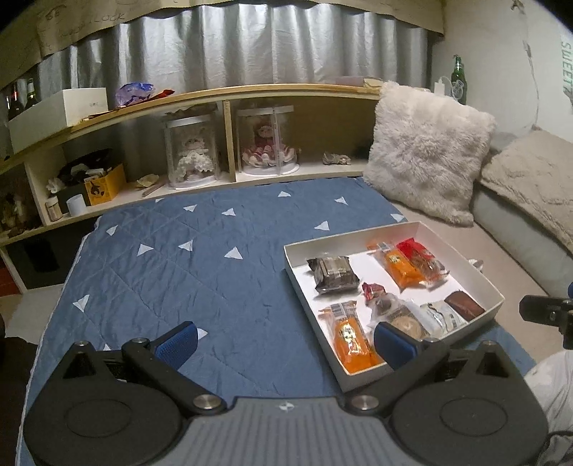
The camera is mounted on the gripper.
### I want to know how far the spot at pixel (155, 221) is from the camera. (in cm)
I'd estimate 59.5 centimetres.

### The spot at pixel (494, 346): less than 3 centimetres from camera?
no

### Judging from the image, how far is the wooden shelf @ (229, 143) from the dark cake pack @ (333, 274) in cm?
They're about 49.4 centimetres apart.

